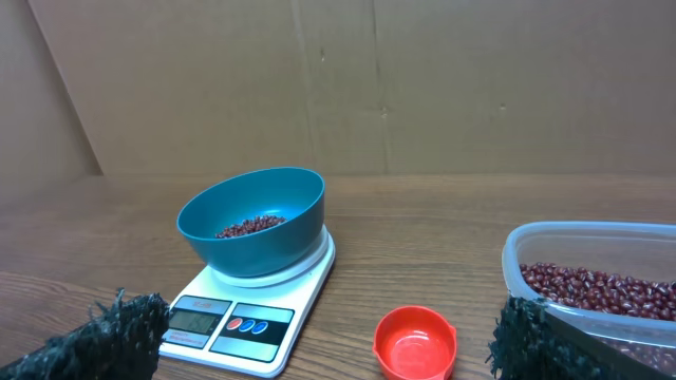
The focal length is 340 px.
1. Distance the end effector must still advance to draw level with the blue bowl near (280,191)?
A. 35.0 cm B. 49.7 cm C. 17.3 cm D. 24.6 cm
A. 35.0 cm
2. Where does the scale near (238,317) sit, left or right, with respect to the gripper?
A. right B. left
B. left
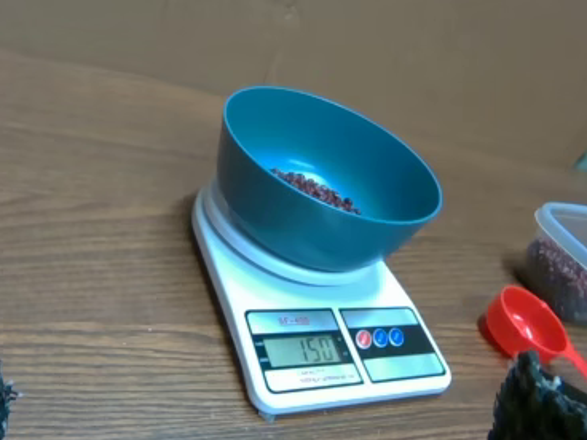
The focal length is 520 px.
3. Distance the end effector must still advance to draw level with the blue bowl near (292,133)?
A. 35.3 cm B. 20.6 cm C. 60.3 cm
A. 35.3 cm
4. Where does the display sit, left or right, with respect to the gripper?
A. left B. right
B. right
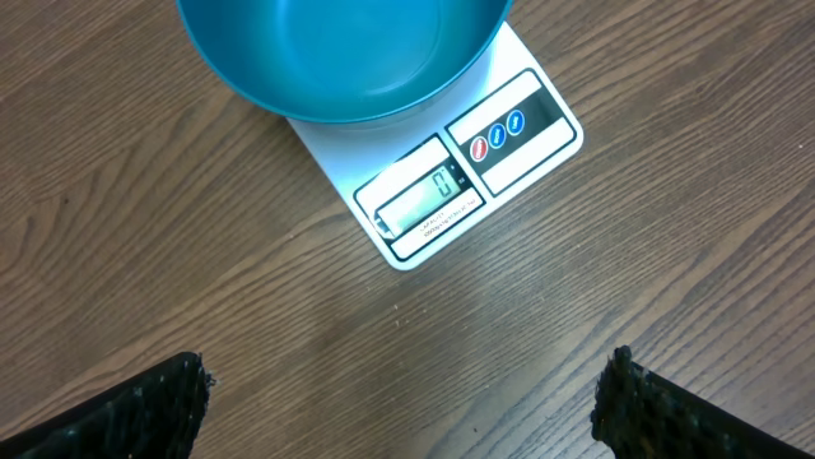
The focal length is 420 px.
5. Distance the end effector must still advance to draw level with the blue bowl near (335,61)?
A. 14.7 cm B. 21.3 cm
B. 21.3 cm
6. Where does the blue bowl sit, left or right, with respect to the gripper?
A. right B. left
B. left
